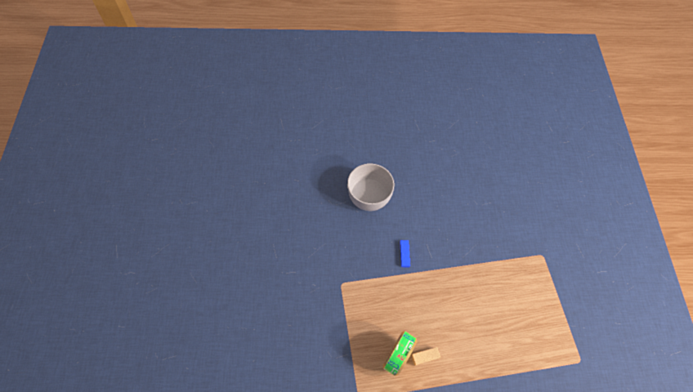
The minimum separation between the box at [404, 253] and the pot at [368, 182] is 8.9 cm.
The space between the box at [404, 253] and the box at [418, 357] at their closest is 18.3 cm.
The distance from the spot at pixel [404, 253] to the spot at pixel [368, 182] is 20.3 cm.
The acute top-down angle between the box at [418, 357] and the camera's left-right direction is 16 degrees.
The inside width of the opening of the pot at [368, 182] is 10.4 cm.
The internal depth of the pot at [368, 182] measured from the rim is 5.4 cm.
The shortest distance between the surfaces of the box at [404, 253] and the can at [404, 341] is 15.5 cm.
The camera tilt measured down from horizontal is 62 degrees.
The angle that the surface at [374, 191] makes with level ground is 0 degrees.
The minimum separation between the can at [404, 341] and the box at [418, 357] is 0.5 cm.
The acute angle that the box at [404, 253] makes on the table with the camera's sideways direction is 90 degrees.
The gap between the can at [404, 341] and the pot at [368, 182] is 28.7 cm.
